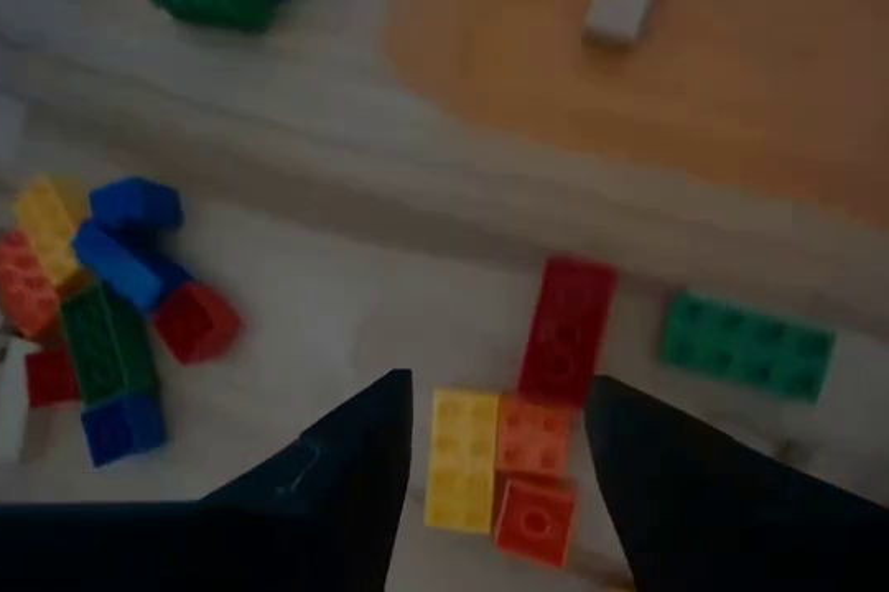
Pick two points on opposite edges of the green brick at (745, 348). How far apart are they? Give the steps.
Actual size ≈ 3.1 cm
Edges: (736, 382), (756, 311)
Apparent size = sqrt((756 - 736)^2 + (382 - 311)^2) = 74 px
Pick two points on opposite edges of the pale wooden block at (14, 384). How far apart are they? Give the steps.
Actual size ≈ 7.2 cm
Edges: (3, 460), (22, 340)
Apparent size = sqrt((22 - 3)^2 + (460 - 340)^2) = 121 px
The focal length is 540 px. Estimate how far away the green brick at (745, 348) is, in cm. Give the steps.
Depth = focal length * actual size / apparent size = 540 * 3.1 / 74 = 22.6 cm
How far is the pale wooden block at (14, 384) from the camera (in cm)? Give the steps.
Depth = focal length * actual size / apparent size = 540 * 7.2 / 121 = 32.1 cm
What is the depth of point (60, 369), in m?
0.303
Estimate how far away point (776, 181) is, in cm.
24.3
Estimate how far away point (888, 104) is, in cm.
23.4
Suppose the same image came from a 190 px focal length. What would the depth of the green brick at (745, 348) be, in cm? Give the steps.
Depth = focal length * actual size / apparent size = 190 * 3.1 / 74 = 8.0 cm
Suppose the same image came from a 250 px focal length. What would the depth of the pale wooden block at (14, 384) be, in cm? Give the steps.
Depth = focal length * actual size / apparent size = 250 * 7.2 / 121 = 14.9 cm
